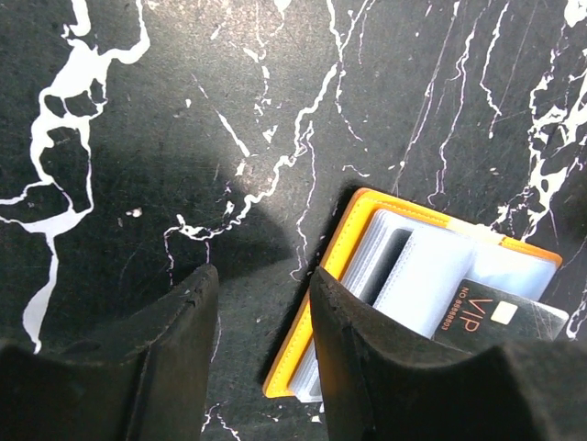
range to the dark card printed VIP - 196 millimeters
the spot at pixel <528, 233> depth (from camera) - 224 millimeters
depth to the spot at pixel <291, 51> - 129 millimeters
